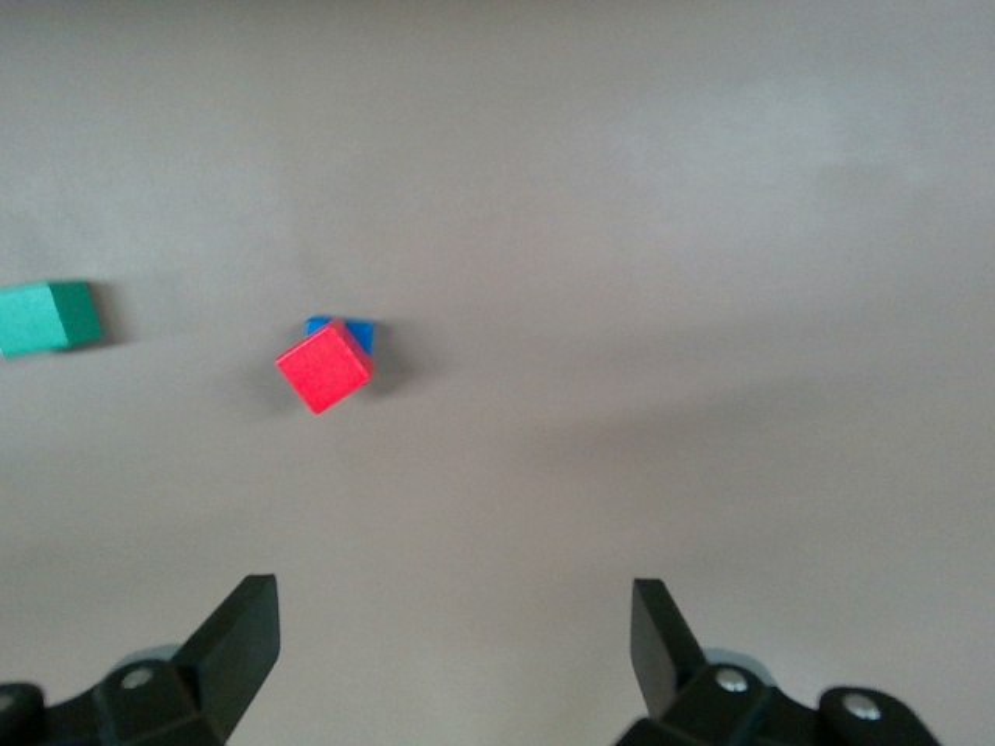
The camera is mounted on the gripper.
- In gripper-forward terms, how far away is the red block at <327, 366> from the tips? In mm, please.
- 273 mm.
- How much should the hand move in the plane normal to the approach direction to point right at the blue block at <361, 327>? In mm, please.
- 97 mm to the left and 61 mm up.
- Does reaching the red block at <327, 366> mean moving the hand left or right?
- Left.
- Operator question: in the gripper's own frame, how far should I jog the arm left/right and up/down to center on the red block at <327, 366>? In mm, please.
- 111 mm to the left and 35 mm up.
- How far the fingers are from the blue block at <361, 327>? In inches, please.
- 13.6 in.
